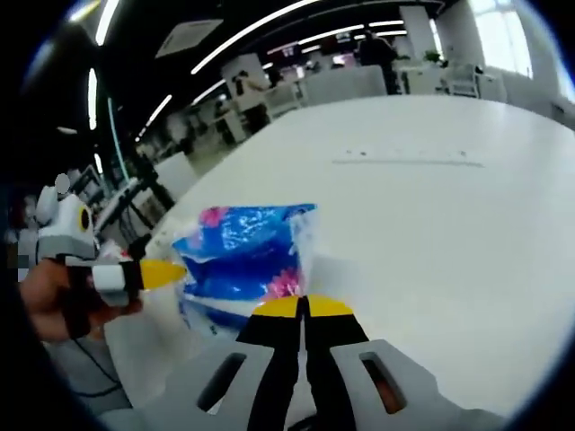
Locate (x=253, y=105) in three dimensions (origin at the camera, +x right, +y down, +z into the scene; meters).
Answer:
(-0.739, -1.799, 2.848)

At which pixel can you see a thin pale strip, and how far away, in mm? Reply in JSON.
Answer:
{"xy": [404, 162], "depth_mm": 275}

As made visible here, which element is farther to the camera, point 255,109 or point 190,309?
point 255,109

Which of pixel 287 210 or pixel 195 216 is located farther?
pixel 195 216

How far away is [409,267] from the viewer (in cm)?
15.4

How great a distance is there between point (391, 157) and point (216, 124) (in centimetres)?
459.6

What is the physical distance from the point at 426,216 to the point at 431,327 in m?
0.127

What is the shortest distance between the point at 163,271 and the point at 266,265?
0.315 ft

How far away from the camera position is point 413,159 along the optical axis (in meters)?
0.272

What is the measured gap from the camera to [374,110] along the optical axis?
0.529m

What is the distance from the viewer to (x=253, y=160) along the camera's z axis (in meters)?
0.514

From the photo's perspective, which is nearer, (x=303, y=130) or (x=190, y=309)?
(x=190, y=309)

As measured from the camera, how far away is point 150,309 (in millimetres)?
215

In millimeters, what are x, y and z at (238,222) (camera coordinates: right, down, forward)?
(-55, 11, 174)

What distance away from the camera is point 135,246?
34.6cm

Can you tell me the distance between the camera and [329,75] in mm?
788

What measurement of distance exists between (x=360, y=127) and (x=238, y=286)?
18.50 inches

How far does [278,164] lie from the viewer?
0.425 metres
